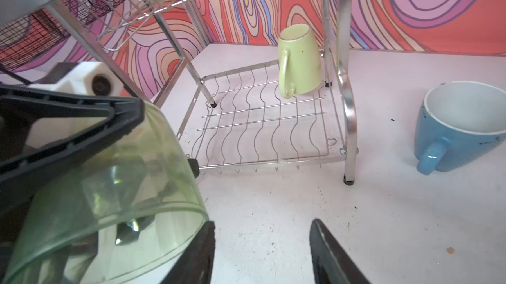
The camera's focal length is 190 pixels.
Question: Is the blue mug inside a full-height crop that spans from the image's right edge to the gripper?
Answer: yes

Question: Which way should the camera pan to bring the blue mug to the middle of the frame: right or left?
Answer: right

